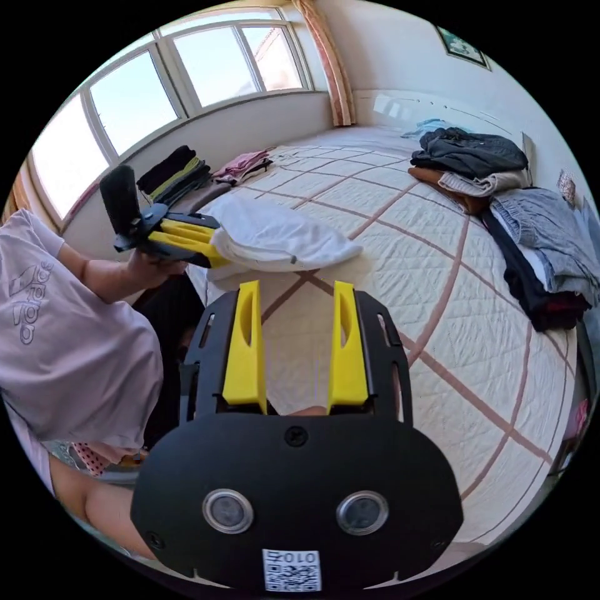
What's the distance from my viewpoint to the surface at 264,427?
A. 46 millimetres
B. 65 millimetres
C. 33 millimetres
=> A. 46 millimetres
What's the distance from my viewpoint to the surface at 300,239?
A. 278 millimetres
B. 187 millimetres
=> A. 278 millimetres
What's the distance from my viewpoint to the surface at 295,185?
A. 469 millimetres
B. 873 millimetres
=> A. 469 millimetres
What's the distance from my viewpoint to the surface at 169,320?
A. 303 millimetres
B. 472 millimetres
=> B. 472 millimetres
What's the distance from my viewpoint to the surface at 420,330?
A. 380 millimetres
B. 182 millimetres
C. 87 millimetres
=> B. 182 millimetres
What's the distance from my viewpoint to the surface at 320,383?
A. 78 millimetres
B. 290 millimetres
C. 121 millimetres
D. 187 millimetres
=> D. 187 millimetres
